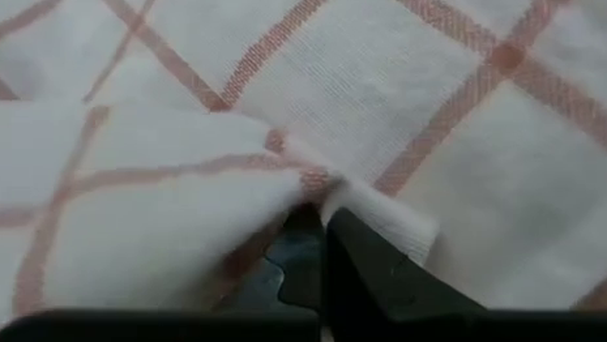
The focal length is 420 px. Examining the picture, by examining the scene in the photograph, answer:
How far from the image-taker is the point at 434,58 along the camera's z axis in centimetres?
11.9

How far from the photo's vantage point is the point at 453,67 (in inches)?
4.61

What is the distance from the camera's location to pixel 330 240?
9.0cm

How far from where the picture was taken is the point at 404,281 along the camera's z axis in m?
0.068

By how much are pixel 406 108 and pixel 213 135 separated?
6.0 centimetres

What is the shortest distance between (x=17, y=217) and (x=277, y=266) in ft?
0.386

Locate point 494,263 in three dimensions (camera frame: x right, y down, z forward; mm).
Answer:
(49, 23, 112)

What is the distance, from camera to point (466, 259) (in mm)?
114

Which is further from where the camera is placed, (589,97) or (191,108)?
(191,108)

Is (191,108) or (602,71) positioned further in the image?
(191,108)

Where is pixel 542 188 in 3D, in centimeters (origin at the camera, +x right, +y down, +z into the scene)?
(5.9, 0.4, 10.8)

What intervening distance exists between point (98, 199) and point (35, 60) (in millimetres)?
91

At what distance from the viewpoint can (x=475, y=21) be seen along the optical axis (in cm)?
11.6

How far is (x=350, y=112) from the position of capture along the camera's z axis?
12.6 cm

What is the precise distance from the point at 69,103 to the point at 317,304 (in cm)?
14.4

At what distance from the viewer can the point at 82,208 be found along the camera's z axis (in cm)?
13.5

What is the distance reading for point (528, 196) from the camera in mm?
109

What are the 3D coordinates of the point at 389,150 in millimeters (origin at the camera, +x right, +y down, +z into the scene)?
(24, -6, 121)

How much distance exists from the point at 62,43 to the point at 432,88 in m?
0.157

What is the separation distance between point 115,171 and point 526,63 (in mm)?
126

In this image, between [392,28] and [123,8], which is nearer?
[392,28]
